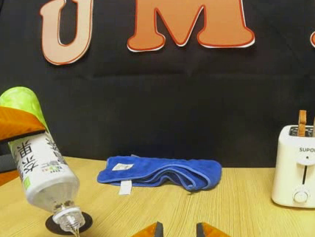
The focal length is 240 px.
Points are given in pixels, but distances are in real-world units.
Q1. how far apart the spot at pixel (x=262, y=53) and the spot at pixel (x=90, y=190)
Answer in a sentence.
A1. The spot at pixel (x=262, y=53) and the spot at pixel (x=90, y=190) are 61.5 cm apart.

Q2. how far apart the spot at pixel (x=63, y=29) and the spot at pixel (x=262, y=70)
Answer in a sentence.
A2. The spot at pixel (x=63, y=29) and the spot at pixel (x=262, y=70) are 73.8 cm apart.

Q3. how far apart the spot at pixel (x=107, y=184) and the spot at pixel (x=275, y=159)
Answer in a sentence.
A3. The spot at pixel (x=107, y=184) and the spot at pixel (x=275, y=159) are 48.9 cm apart.

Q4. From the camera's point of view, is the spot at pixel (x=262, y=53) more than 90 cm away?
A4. no

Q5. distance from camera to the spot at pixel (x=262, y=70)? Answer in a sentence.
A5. From the look of it, the spot at pixel (x=262, y=70) is 56.6 cm from the camera.

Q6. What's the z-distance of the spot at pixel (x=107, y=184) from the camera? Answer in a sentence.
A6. From the lens, the spot at pixel (x=107, y=184) is about 62.4 cm away.

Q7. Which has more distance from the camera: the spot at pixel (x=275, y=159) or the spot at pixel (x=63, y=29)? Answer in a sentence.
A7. For the spot at pixel (x=63, y=29) versus the spot at pixel (x=275, y=159), the deeper object is the spot at pixel (x=63, y=29).

